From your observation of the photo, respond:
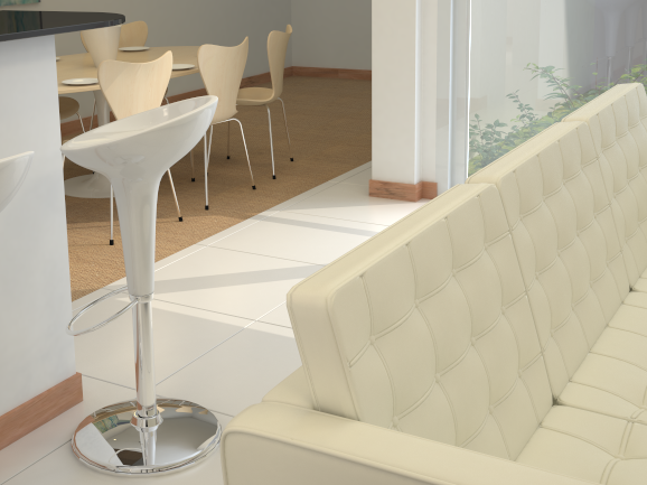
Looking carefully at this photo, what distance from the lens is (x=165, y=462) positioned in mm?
2796

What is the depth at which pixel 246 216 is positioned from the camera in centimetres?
526

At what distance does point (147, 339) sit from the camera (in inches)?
113

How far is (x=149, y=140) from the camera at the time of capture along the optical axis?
98.5 inches

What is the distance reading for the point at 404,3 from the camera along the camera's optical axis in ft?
17.1

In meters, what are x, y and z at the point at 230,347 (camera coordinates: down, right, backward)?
(0.38, -0.34, -3.61)

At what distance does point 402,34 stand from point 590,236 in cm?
286

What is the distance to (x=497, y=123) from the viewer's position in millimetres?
5341

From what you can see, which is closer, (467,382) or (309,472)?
(309,472)

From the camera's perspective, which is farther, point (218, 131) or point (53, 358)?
point (218, 131)

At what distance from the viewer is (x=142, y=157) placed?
2.54 m

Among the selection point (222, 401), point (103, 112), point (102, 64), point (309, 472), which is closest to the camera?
point (309, 472)

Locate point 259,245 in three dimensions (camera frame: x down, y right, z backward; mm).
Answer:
(15, -309, -4760)

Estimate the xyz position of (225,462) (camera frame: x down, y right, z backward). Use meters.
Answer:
(0.33, -0.15, -1.52)

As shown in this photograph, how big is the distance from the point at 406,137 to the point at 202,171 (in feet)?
4.86

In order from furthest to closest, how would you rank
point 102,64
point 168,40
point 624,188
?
point 168,40 → point 102,64 → point 624,188

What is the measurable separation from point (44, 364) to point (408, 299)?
168 centimetres

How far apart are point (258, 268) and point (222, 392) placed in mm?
1236

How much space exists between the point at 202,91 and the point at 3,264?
634 centimetres

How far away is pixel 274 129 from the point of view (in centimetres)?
759

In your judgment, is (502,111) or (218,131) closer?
(502,111)

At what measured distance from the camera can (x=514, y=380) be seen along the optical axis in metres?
2.05

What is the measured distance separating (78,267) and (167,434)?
5.79 feet
